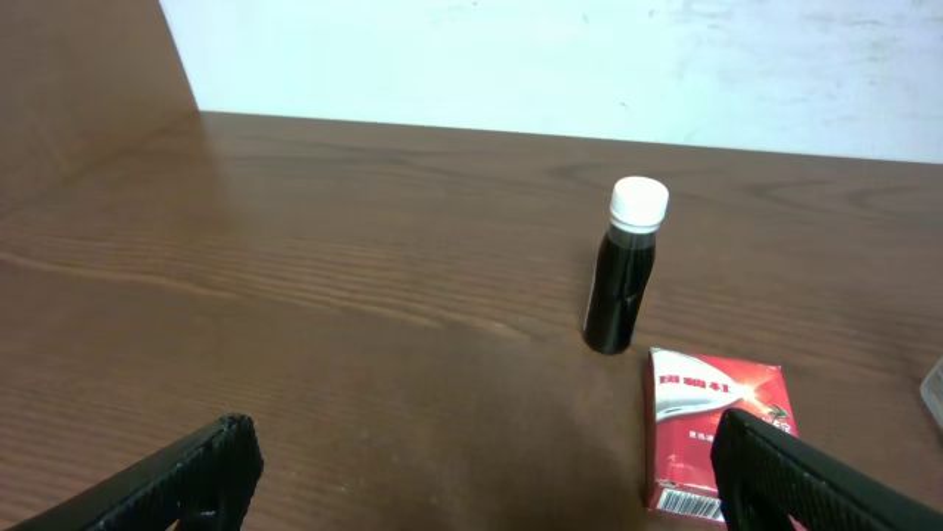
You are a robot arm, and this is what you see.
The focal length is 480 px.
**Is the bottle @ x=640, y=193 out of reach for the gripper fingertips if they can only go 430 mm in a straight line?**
Nope.

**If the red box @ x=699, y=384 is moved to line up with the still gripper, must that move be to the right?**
Nope.

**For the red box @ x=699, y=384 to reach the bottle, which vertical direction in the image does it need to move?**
Up.

